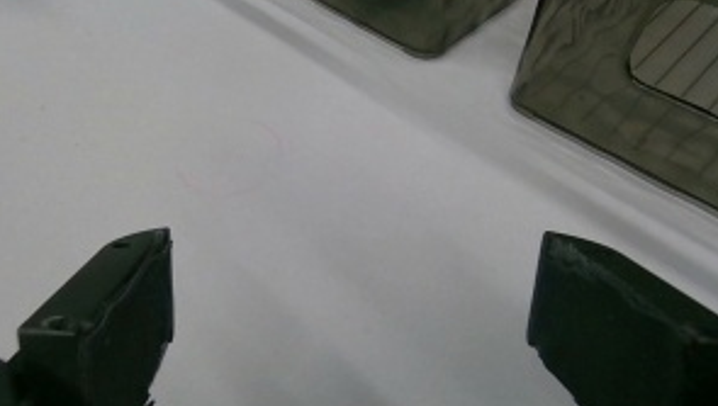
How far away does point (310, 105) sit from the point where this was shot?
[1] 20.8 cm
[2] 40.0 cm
[1] 20.8 cm
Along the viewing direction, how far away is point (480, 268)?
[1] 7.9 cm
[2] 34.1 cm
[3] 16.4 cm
[3] 16.4 cm
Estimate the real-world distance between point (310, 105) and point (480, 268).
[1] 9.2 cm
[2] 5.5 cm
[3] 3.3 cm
[1] 9.2 cm
